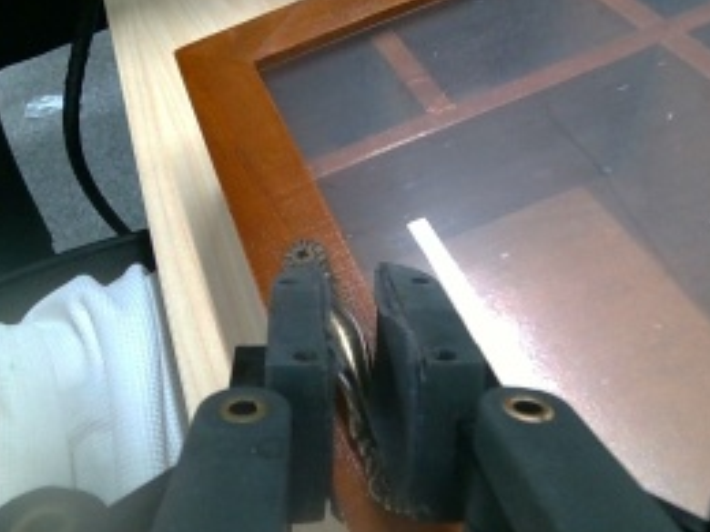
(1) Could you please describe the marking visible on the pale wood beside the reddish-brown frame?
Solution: Light wood grain lines
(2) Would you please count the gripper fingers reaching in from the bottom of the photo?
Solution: There are two gripper fingers.
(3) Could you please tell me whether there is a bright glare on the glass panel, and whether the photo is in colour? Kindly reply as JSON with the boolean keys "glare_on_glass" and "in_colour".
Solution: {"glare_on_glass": true, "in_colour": true}
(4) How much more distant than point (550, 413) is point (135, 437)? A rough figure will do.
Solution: About 171 millimetres further away.
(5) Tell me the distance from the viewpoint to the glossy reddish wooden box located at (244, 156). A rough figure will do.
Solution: 193 millimetres.
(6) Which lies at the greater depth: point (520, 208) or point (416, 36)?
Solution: I'd go with point (416, 36).
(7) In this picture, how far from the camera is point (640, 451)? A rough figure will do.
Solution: 133 millimetres or so.
